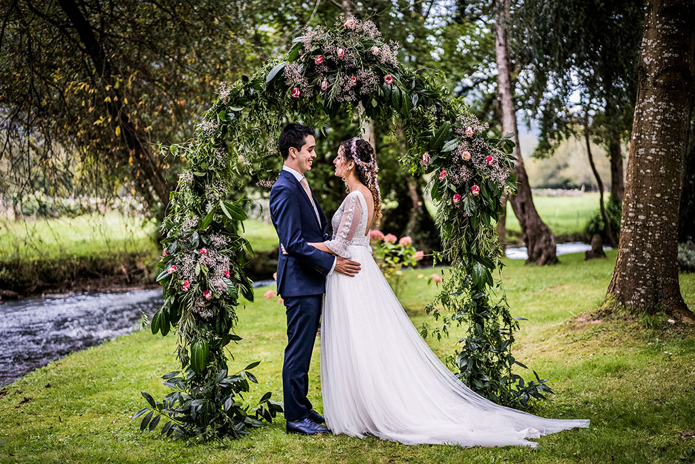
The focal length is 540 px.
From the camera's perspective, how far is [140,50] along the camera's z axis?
860 centimetres

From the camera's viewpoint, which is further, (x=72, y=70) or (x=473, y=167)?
(x=72, y=70)

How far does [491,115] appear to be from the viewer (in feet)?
61.1

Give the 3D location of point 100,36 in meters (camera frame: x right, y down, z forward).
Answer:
(-3.39, -2.68, 7.43)

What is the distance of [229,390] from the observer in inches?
165

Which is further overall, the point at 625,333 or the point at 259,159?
the point at 625,333

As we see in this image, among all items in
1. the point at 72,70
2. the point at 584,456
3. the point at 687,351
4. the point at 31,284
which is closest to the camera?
the point at 584,456

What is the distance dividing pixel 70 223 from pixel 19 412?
3156mm

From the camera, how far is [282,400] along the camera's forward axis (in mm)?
5355

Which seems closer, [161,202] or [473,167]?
[473,167]

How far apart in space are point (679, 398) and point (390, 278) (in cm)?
521

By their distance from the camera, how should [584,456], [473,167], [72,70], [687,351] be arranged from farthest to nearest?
1. [72,70]
2. [687,351]
3. [473,167]
4. [584,456]

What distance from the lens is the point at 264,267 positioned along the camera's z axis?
16.6 metres

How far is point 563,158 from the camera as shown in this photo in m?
27.1

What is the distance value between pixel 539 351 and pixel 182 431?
13.1 feet

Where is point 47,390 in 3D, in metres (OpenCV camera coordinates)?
(-3.30, 1.74, 5.96)

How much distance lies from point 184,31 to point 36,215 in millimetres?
3772

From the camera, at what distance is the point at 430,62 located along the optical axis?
14586 millimetres

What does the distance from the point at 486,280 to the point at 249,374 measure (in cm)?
203

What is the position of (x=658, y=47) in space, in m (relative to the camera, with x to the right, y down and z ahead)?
(3.31, -1.96, 5.75)

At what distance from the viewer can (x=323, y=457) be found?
3.64 meters

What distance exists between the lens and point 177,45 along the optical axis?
9164mm

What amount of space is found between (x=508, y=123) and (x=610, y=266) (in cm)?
399
